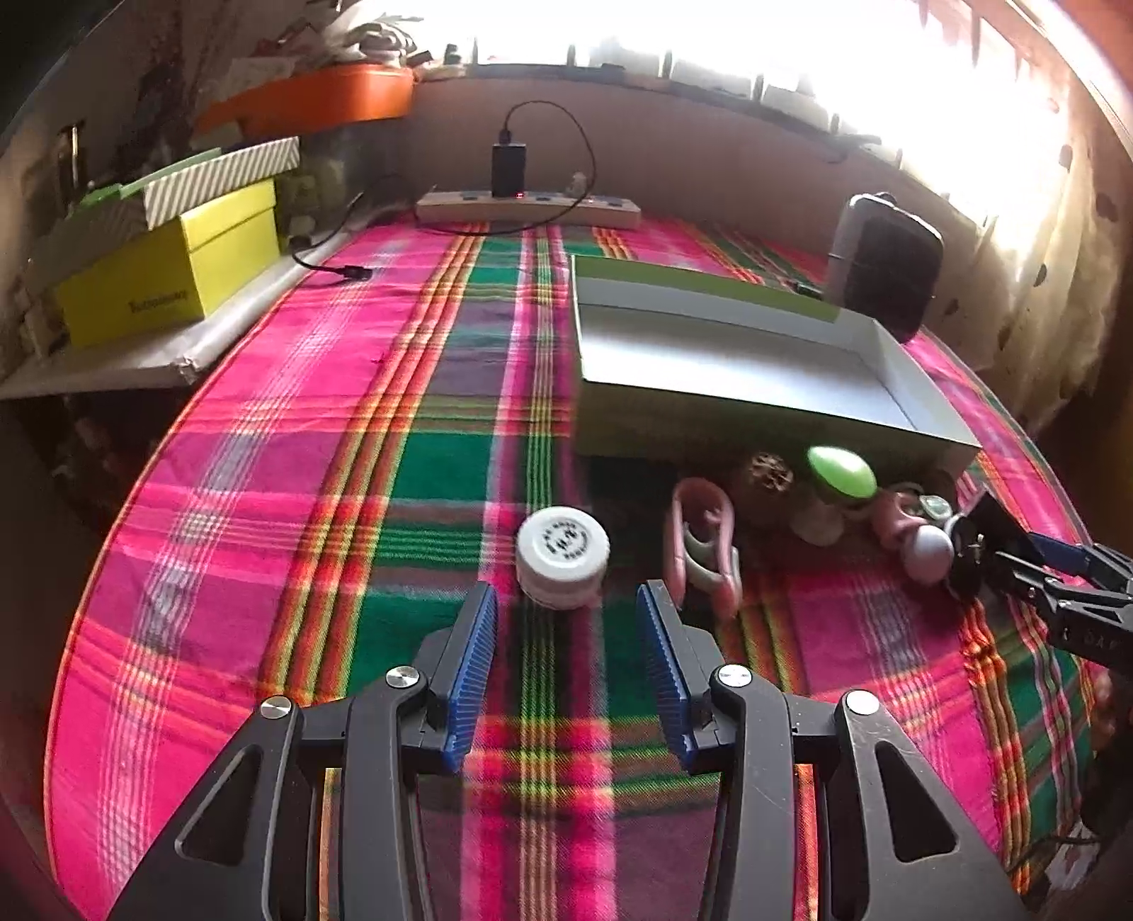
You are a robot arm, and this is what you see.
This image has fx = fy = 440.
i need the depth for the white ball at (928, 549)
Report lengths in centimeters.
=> 13.6 cm.
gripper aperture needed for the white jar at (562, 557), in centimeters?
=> 2.7 cm, roughly.
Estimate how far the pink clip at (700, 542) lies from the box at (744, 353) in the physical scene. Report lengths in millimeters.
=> Around 166 mm.
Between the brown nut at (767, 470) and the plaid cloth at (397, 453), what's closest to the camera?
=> I'd say the brown nut.
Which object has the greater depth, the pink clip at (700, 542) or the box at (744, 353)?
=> The box is the farther one.
